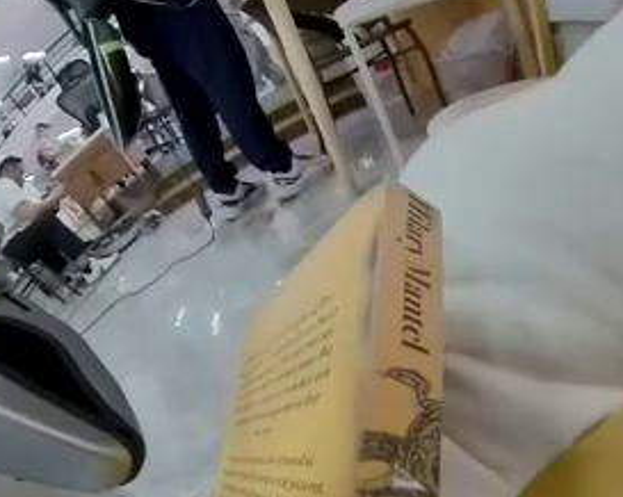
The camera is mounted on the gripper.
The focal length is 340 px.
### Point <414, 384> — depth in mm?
Approximately 90 mm

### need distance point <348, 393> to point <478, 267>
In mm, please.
Approximately 108 mm

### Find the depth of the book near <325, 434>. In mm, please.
Approximately 93 mm

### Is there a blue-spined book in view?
Nope

